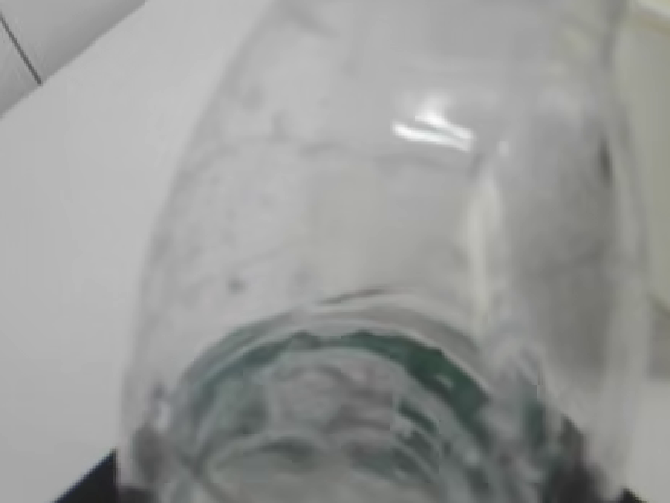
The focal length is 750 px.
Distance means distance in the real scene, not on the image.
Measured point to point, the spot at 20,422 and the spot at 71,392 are 1.8 centimeters apart.
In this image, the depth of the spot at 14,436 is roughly 24.5 centimeters.
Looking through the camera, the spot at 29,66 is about 46.3 centimeters away.
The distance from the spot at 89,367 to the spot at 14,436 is 3.2 centimeters.
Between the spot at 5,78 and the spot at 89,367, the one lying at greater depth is the spot at 5,78.
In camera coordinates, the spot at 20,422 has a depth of 24.9 centimeters.
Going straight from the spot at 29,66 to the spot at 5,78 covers 1.9 centimeters.
